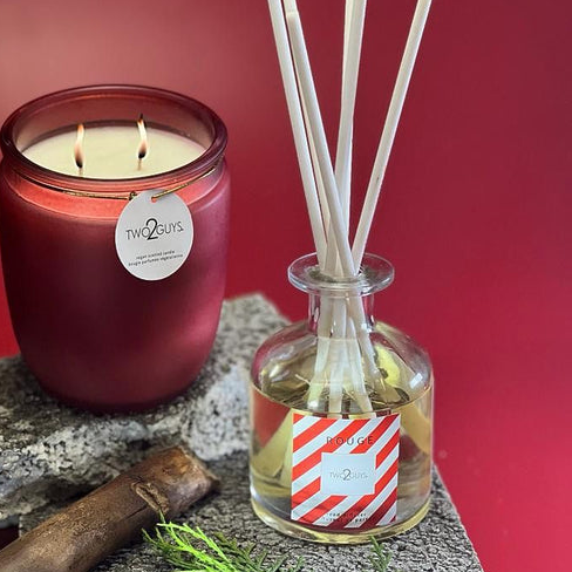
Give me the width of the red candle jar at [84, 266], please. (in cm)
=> 10.4 cm.
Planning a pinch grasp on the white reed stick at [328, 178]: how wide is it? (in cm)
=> 0.5 cm.
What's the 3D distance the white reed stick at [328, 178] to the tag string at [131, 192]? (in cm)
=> 9.7 cm.
